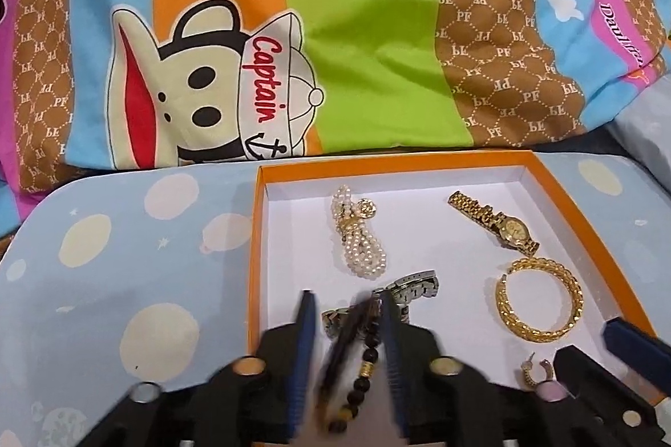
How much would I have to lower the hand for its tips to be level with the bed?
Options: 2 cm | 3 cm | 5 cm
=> 5 cm
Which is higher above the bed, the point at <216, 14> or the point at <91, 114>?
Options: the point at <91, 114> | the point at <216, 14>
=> the point at <216, 14>
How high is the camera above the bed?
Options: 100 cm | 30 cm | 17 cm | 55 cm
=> 17 cm
